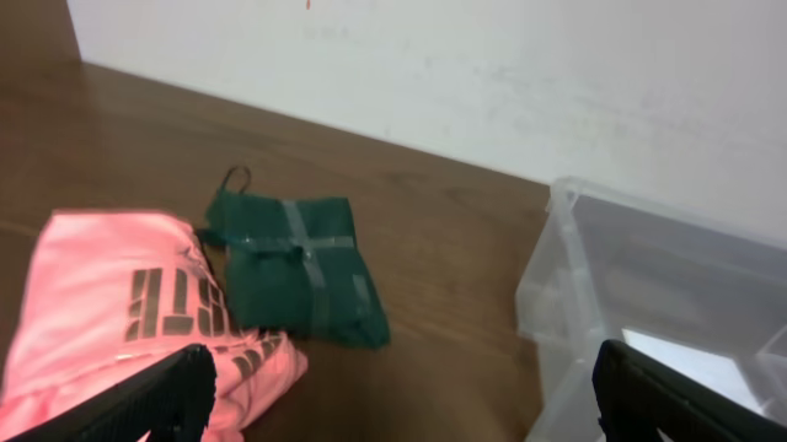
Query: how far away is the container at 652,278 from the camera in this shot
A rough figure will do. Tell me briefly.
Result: The camera is 41 cm from the container at 652,278.
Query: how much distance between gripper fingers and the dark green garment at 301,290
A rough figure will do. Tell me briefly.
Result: Roughly 22 cm.
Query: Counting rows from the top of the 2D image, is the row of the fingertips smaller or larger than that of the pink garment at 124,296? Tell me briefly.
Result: The row number is larger for the fingertips.
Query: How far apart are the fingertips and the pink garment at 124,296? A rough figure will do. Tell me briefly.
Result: Around 26 cm, I'd say.
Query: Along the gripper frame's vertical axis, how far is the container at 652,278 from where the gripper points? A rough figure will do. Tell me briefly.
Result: Shift 16 cm down.
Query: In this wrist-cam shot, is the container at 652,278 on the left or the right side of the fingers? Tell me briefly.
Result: Right for the container at 652,278.
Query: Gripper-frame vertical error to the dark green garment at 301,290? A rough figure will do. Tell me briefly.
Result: It's 11 cm down in the gripper's frame.
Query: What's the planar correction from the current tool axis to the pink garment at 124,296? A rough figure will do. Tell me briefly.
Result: Shift 19 cm left and 10 cm down.
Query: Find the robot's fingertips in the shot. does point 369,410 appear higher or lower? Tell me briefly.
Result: In the shot, point 369,410 appears lower than the robot's fingertips.
